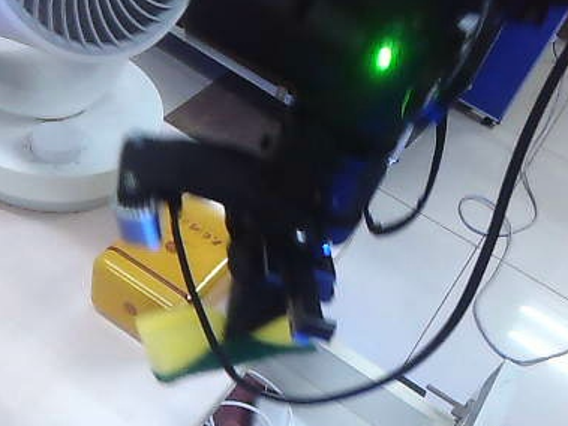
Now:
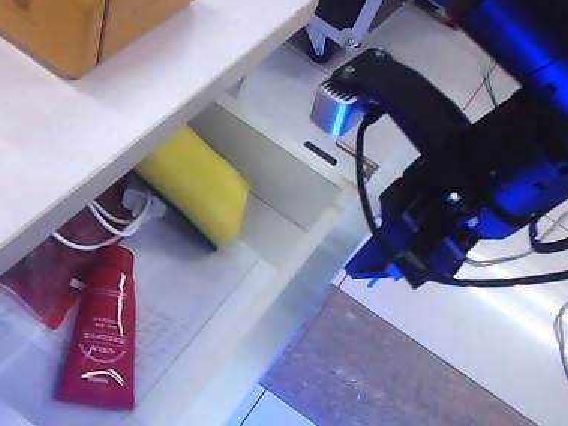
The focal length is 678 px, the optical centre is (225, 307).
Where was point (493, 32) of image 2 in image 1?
moved
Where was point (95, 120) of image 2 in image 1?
[185, 389]
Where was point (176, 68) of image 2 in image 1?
hidden
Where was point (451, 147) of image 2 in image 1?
moved
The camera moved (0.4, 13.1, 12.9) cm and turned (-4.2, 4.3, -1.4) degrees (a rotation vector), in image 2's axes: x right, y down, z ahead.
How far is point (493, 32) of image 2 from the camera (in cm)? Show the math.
Same point in image 1: it moved, so can't triangulate
Estimated depth ≈ 28.5 cm
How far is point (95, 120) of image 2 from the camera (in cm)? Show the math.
Same point in image 1: (185, 389)
Lens distortion: small
Corrected for the turn = (185, 389) rotated by (4.2, -4.3, 1.4) degrees = (133, 338)
Parallax in y = 338 - 120 = 218 px
Pixels from centre = 338 - 307 = 31 px
Depth = (focal length * move down - pixels from centre * move ahead) / parallax = (678 * 13.1 - 31 * 12.9) / 218 = (8881.8 - 399.9) / 218 = 8481.9 / 218 = 38.9 cm
